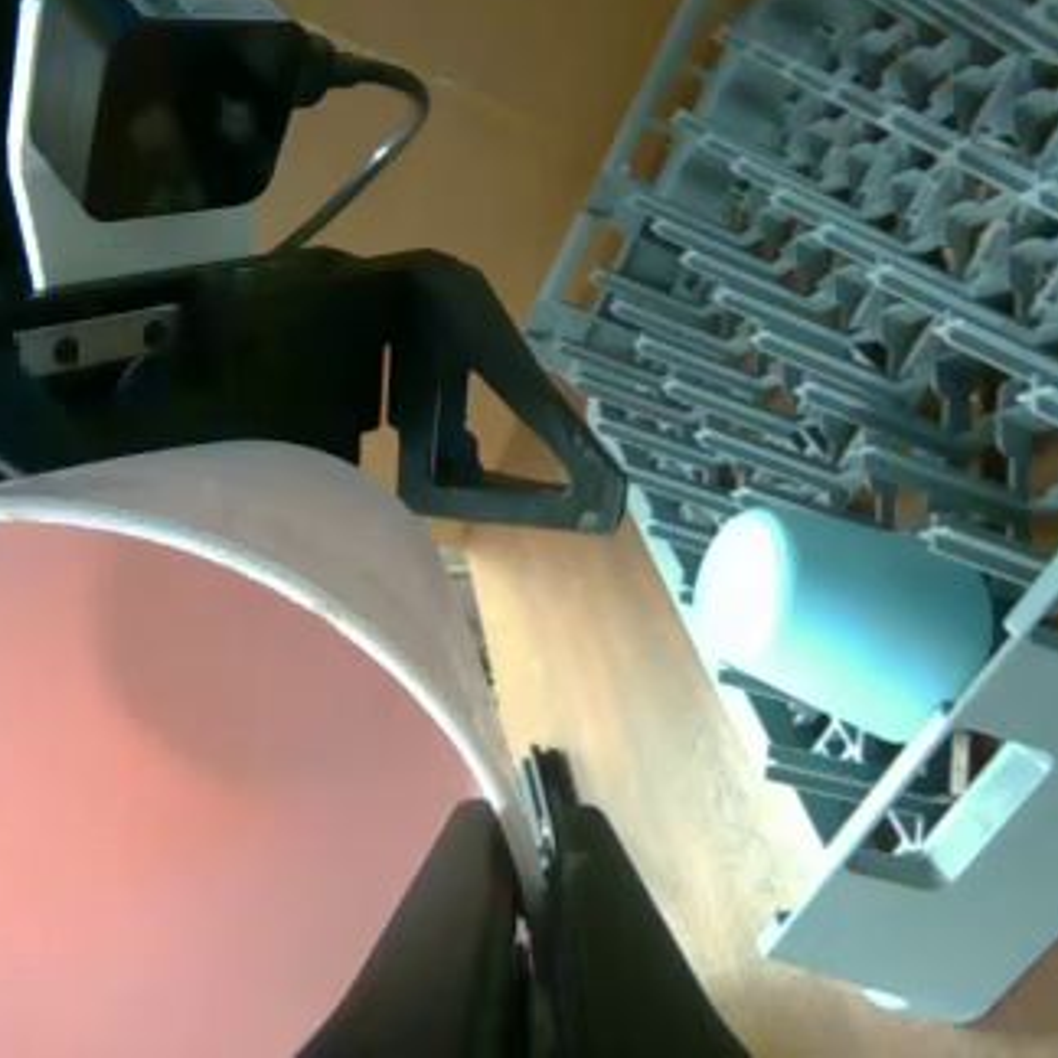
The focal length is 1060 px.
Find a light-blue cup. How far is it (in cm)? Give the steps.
Position in the image: (844, 615)
Endpoints: (804, 699), (880, 530)
Size in the image = √((880 − 804)² + (699 − 530)²) = 185 px
Actual size ≈ 6.5 cm
Distance from the camera = focal length × actual size ÷ size in the image = 1060 × 6.5 ÷ 185 = 37.2 cm
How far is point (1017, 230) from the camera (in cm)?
45.4
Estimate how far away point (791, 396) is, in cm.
59.3
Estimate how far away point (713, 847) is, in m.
0.553
